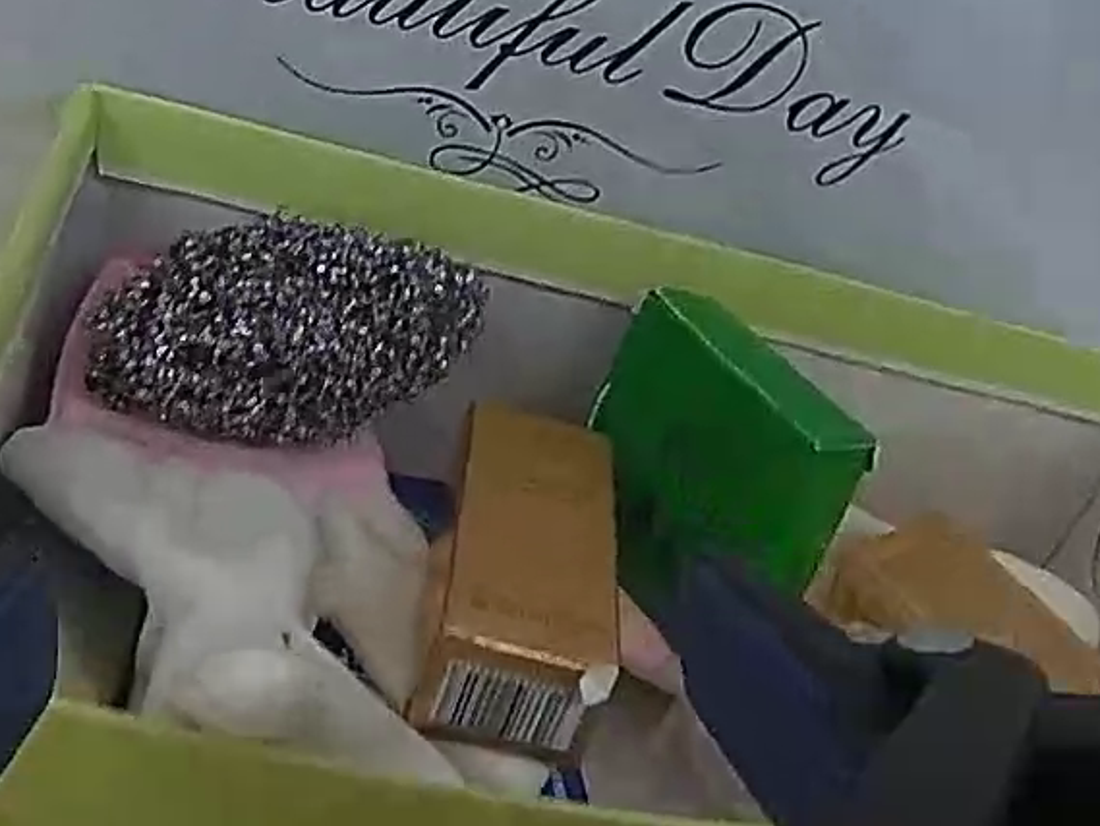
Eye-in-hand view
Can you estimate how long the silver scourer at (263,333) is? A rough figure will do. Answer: 7 centimeters
